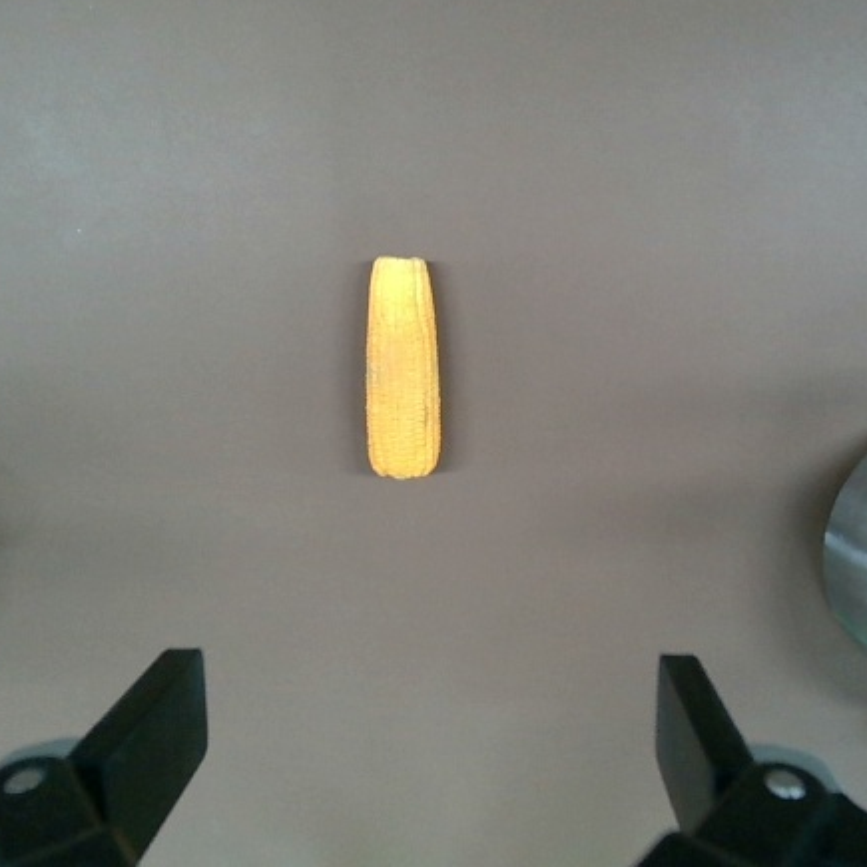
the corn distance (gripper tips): 36.7 cm.
